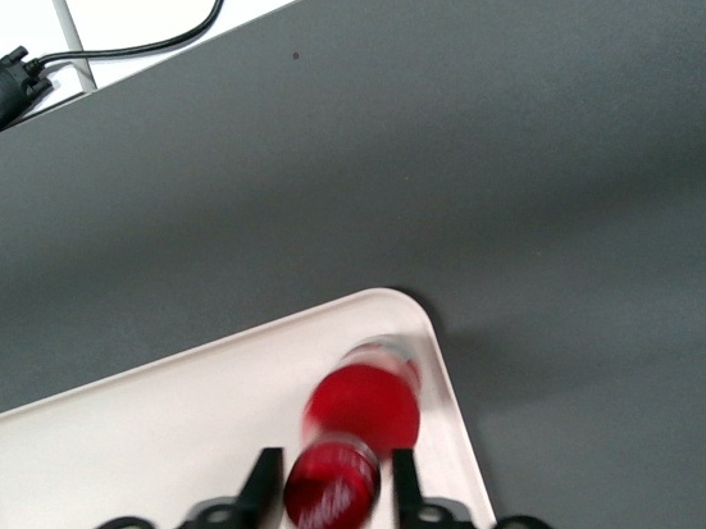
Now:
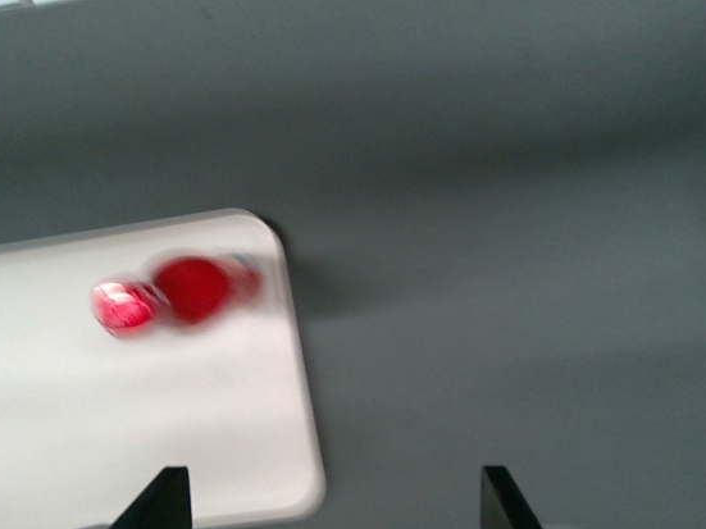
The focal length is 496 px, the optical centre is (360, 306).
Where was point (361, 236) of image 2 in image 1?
[539, 291]
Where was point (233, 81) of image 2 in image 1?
[340, 127]
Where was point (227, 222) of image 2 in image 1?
[359, 304]
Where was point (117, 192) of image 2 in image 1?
[216, 291]
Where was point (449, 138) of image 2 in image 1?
[636, 143]
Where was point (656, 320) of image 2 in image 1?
out of view
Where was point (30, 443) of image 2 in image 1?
out of view
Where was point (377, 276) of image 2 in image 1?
[569, 340]
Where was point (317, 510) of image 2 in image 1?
out of view
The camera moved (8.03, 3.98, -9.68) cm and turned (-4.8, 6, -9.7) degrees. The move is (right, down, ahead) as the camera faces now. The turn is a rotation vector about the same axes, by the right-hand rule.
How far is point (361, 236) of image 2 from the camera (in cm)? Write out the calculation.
In image 1: (539, 291)
Lens distortion: small
Corrected for the turn = (539, 291) rotated by (4.8, -6, 9.7) degrees = (486, 276)
Shift in x = 486 − 361 = 125 px
Pixels from centre = 486 − 360 = 126 px
Depth = (focal length × move right − pixels from centre × move ahead) / shift = (496 × 8.03 − 126 × (-9.68)) / 125 = (3982.88 − (-1219.68)) / 125 = 5202.56 / 125 = 41.6 cm
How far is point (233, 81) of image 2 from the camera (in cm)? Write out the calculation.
In image 1: (340, 127)
Lens distortion: small
Corrected for the turn = (340, 127) rotated by (4.8, -6, 9.7) degrees = (322, 72)
Shift in x = 322 − 233 = 89 px
Pixels from centre = 322 − 360 = -38 px
Depth = (focal length × move right − pixels from centre × move ahead) / shift = (496 × 8.03 − (-38) × (-9.68)) / 89 = (3982.88 − 367.84) / 89 = 3615.04 / 89 = 40.6 cm
